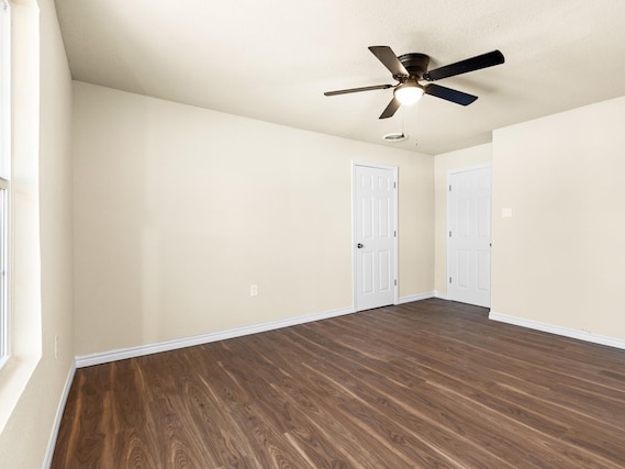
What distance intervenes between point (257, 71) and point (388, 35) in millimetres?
1100

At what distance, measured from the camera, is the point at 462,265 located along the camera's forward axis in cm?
523

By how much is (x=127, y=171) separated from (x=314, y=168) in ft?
6.97

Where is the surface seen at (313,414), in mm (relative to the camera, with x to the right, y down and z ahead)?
(10, 1181, 2180)

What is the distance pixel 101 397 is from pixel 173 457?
3.34ft

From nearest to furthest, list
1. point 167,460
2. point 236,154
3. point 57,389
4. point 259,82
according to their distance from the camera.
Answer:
point 167,460
point 57,389
point 259,82
point 236,154

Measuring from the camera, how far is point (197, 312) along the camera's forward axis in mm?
3523

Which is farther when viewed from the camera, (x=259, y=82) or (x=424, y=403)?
(x=259, y=82)

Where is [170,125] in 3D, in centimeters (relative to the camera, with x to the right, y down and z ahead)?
(-142, -109, 340)

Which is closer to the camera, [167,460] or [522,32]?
[167,460]

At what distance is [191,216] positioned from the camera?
350 cm

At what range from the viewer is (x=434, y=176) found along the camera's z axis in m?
5.66

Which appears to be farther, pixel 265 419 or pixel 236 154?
pixel 236 154

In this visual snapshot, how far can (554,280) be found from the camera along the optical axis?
367cm

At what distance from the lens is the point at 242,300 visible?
3797 mm

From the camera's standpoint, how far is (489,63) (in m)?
2.04

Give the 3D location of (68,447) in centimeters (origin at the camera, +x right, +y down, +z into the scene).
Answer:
(-136, 119, 191)

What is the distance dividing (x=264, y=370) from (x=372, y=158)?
10.9 feet

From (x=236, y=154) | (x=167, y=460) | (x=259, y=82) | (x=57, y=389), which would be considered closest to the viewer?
(x=167, y=460)

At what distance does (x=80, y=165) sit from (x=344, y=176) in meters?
2.96

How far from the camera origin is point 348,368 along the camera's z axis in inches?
113

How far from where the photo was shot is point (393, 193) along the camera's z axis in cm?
513

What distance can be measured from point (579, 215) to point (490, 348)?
1755 mm
